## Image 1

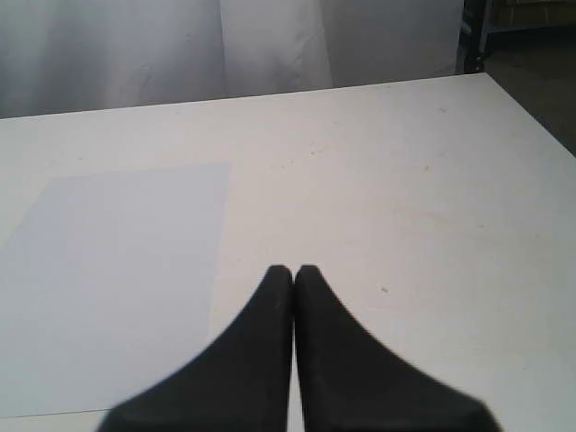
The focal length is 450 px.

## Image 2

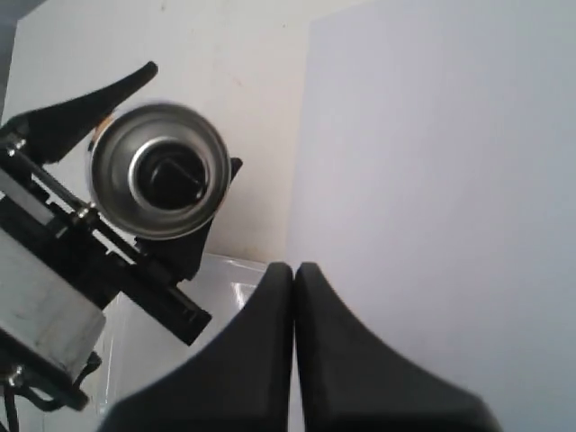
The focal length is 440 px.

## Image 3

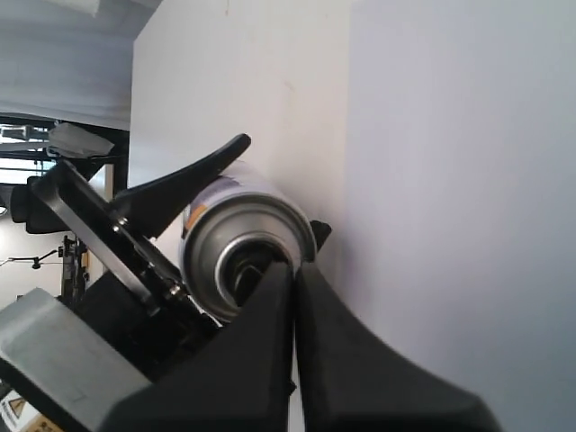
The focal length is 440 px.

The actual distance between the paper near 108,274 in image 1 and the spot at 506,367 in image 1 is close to 12.1 in.
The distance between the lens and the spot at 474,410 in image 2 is 2.1 in.
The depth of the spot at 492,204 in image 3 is 7.2 in.
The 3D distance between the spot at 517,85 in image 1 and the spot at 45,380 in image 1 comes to 93.7 in.
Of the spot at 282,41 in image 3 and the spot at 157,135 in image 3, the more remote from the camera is the spot at 157,135 in image 3.
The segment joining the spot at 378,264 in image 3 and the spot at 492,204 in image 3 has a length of 2.9 in.
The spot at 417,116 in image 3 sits 8.5 in from the camera.
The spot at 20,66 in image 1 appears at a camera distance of 27.6 in.
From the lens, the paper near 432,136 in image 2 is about 9.9 in away.
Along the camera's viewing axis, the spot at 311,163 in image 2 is 12.1 in out.
